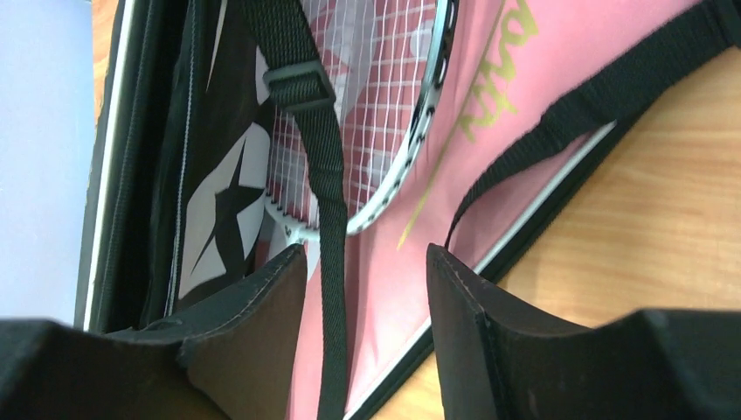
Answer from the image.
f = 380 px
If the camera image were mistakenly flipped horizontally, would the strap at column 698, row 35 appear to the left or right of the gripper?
left
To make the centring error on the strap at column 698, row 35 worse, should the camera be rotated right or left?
left
